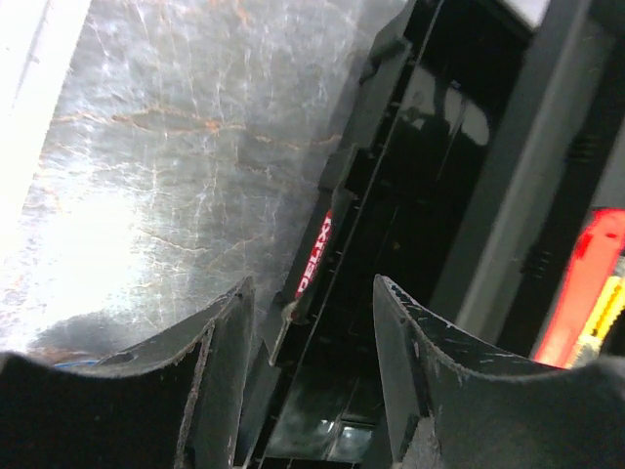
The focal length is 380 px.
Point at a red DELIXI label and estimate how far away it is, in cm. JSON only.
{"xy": [324, 234], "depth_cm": 24.1}
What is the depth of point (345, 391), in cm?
34.4
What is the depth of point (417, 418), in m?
0.079
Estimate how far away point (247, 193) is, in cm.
32.4
